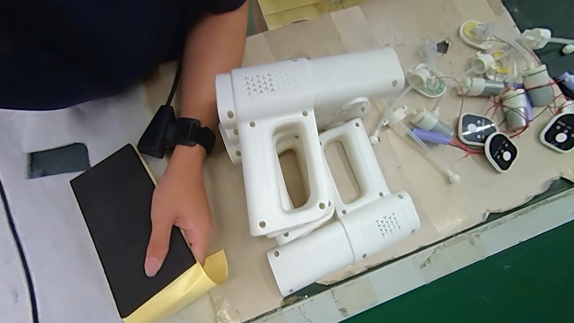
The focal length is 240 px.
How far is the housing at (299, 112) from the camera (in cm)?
25.7
